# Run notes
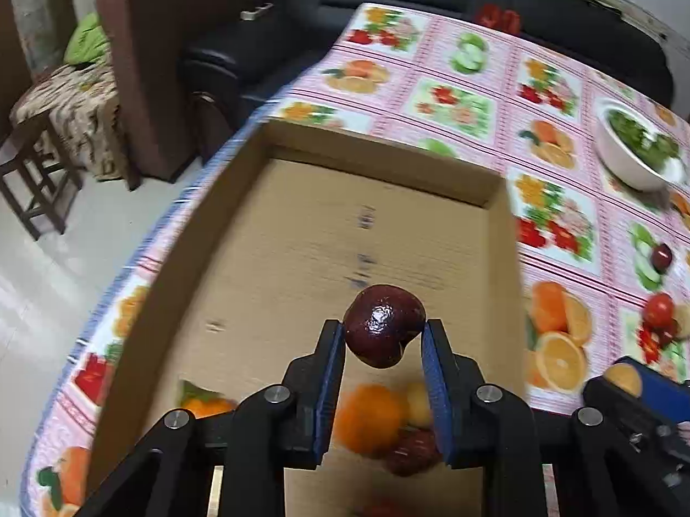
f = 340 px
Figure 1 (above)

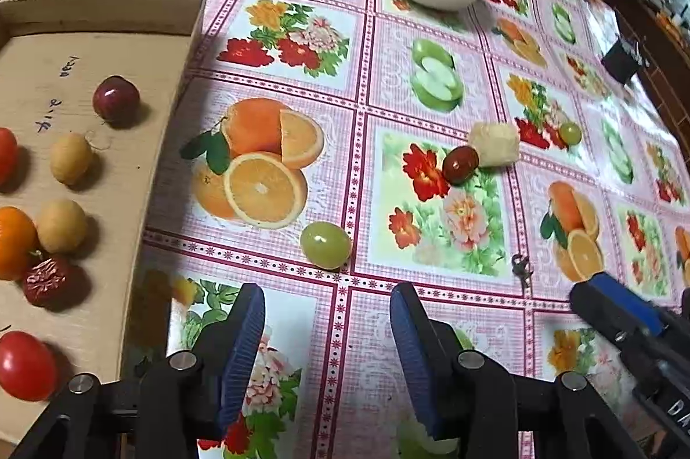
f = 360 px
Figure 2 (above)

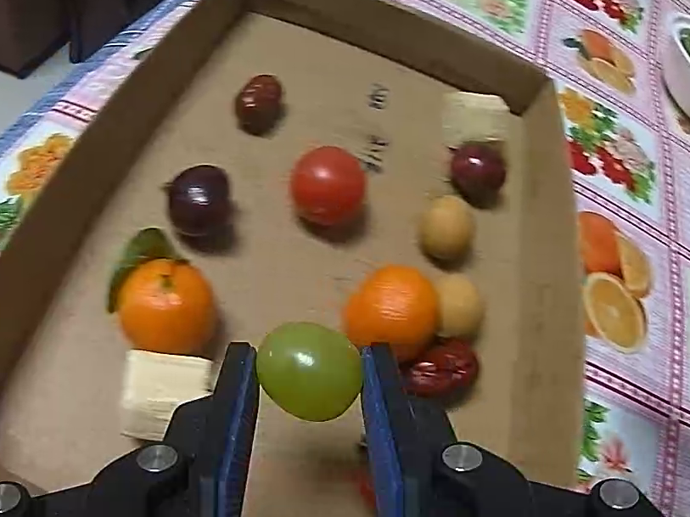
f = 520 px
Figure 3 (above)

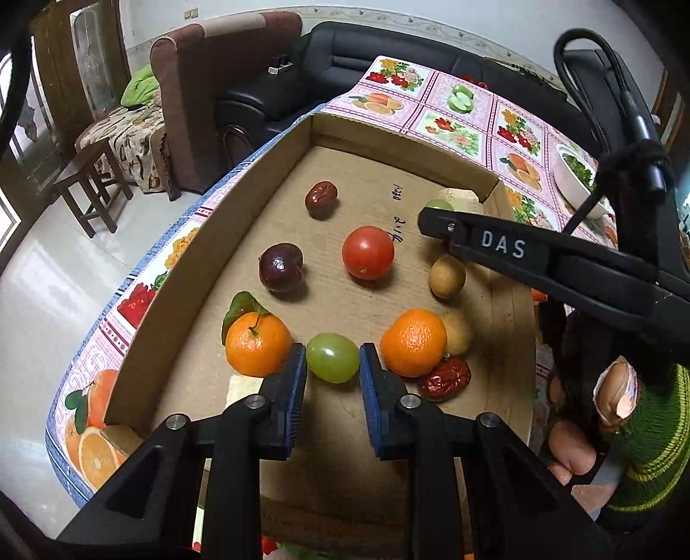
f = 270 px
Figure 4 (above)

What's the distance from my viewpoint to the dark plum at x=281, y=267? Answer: 0.14 m.
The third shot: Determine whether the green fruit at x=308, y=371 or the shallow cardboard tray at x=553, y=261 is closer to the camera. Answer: The green fruit.
